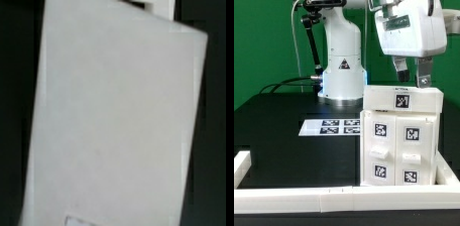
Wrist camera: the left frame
<question>Estimate depth: point x=63, y=109. I need it in centimetres.</question>
<answer>8.5 centimetres</answer>
<question>Point x=162, y=216 and point x=151, y=51: distance (centimetres)?</question>
<answer>3.5 centimetres</answer>
<question>Guess how far point x=66, y=54 is from the lens. I need it in centimetres.</question>
<answer>8.3 centimetres</answer>
<question>From where this photo was taken, how far away is point x=43, y=177 (centimetres)?</question>
<answer>8.7 centimetres</answer>
<question>Give me the range from the camera to point x=120, y=76. I need it in centimetres.</question>
<answer>8.6 centimetres</answer>
